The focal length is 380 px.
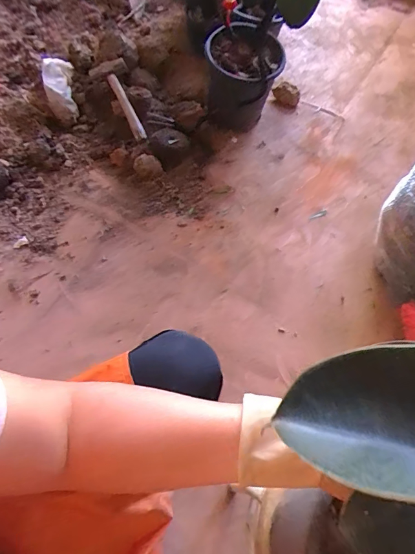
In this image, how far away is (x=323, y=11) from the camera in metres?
1.537

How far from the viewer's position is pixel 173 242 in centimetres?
110.5

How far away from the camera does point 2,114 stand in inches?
49.78

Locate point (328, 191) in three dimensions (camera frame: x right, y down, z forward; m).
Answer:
(0.382, -0.269, 1.198)

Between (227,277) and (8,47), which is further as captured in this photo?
(8,47)

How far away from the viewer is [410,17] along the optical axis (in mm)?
1535

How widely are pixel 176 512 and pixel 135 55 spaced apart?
1.386 metres

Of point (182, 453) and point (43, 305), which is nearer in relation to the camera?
point (182, 453)

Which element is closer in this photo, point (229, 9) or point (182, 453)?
point (182, 453)

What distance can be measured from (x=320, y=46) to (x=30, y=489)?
1.655 m

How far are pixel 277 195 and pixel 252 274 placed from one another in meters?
0.304

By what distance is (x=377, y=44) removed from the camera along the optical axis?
1.470m

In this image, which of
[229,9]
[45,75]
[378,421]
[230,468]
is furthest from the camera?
[45,75]

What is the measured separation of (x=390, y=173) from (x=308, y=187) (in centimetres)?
29.6

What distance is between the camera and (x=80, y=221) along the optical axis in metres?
1.140

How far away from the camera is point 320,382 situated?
165 millimetres

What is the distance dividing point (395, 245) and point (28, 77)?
128.3 centimetres

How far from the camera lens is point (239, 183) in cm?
123.6

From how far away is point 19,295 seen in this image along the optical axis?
993mm

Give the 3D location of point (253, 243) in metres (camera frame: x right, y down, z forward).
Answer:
(0.136, -0.099, 1.126)

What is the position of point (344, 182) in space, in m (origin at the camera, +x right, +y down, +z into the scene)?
(0.438, -0.303, 1.212)

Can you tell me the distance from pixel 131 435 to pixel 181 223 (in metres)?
0.868

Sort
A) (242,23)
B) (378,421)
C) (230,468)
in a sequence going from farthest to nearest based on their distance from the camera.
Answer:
1. (242,23)
2. (230,468)
3. (378,421)
